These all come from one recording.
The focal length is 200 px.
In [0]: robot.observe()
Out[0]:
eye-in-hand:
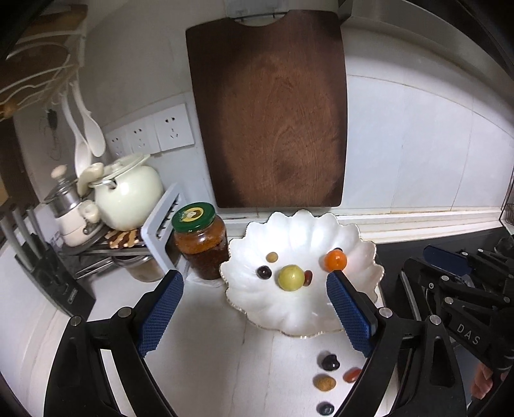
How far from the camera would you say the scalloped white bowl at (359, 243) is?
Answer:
13.8 inches
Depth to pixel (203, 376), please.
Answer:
9.2 inches
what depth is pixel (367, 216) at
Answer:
16.8 inches
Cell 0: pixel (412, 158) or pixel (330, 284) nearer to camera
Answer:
pixel (330, 284)
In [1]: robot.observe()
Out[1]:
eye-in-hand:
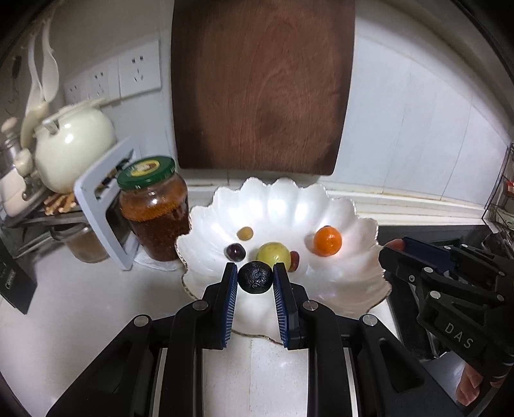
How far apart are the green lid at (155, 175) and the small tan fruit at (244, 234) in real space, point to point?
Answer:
6.4 inches
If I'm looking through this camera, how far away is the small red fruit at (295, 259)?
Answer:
10.8 inches
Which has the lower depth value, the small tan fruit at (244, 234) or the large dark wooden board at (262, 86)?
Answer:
the large dark wooden board
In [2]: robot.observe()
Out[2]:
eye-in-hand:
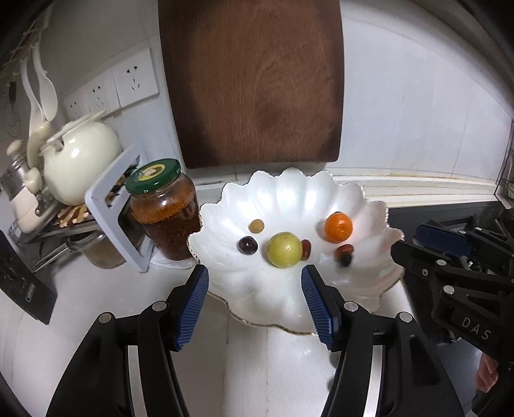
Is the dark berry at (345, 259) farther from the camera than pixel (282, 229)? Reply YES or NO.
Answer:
NO
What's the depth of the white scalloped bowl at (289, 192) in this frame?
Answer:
14.0 inches
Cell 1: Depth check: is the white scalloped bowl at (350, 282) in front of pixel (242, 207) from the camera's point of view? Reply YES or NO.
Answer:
YES
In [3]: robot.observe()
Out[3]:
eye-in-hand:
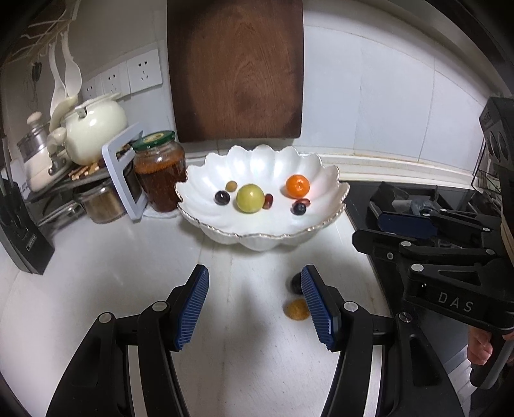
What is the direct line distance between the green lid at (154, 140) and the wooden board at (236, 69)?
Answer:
8.1 inches
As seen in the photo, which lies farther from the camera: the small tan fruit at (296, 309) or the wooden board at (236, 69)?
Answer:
the wooden board
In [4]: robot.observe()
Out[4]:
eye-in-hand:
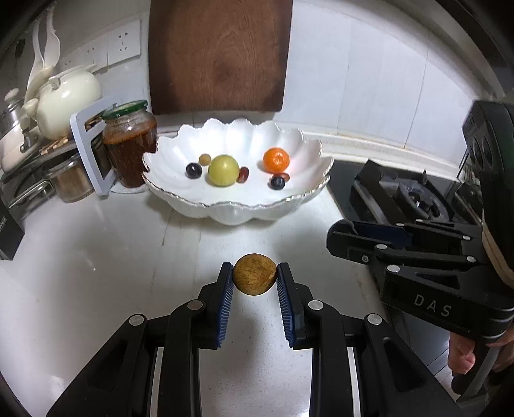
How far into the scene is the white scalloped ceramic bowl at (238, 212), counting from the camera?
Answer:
7.6 inches
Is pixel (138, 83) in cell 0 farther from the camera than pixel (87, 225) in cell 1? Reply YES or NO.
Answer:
YES
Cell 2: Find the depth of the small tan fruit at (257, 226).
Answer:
12.5 inches
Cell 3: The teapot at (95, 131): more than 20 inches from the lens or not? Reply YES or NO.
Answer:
NO
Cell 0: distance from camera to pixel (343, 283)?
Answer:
3.7 inches
